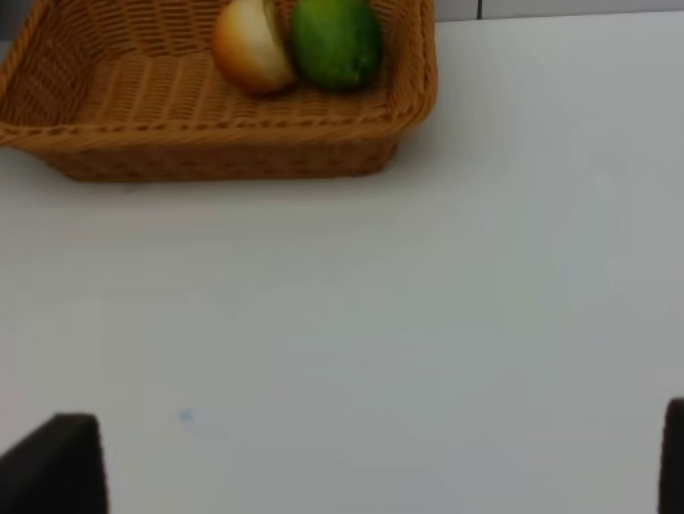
Straight-line distance, the tan basket at (65, 105) to pixel (658, 375): 0.415 m.
Pixel (502, 372) has a depth from the camera of 0.404 m.
The tan basket at (65, 105) lies at roughly 0.557 m from the camera.
As for pixel (438, 8) and pixel (658, 375), the farther away is pixel (438, 8).
